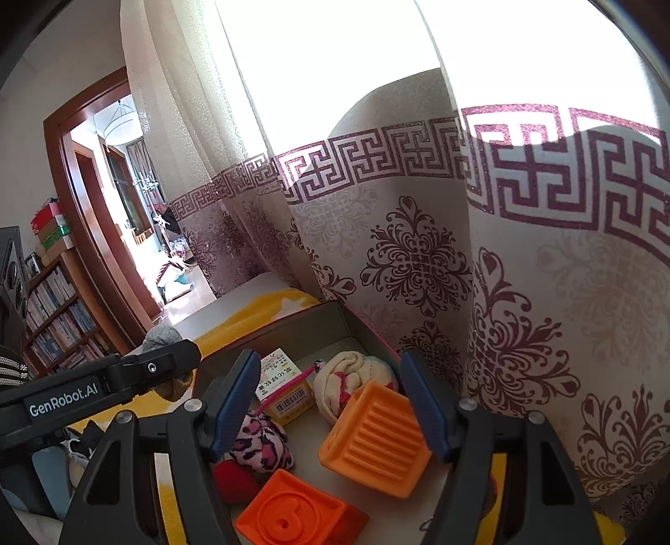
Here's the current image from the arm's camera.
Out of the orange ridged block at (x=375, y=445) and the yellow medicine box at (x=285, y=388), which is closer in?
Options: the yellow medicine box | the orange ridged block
the orange ridged block
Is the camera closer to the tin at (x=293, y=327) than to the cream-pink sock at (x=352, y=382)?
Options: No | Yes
No
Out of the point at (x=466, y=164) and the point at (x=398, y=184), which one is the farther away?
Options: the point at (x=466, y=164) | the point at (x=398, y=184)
the point at (x=398, y=184)
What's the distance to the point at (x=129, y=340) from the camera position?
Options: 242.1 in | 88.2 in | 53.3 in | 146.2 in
53.3 in
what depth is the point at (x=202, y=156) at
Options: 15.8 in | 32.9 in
15.8 in
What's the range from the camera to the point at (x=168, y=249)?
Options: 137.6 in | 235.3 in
137.6 in
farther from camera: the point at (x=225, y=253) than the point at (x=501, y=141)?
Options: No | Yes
Yes
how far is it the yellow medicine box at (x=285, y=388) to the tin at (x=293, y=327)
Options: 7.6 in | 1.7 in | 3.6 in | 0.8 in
3.6 in
